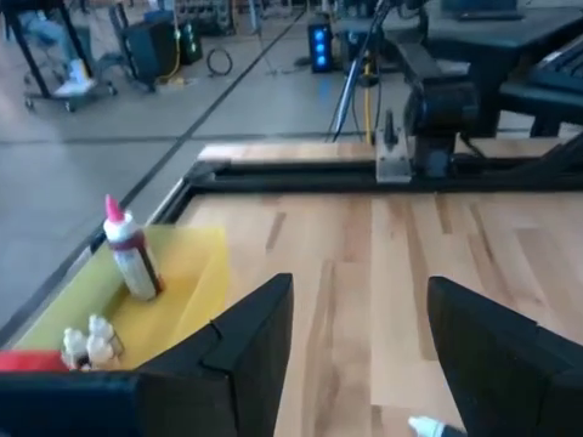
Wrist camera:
Find the depth of the point at [290, 267]. I need it in millimetres. Return JSON. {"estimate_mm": 455}
Identify whichever of the point at [105, 310] and the point at [147, 183] lies farther from the camera. Return JSON. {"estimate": "point at [147, 183]"}
Compute the depth of the point at [494, 378] in camera coordinates. I need it in millimetres. Return JSON. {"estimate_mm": 69}
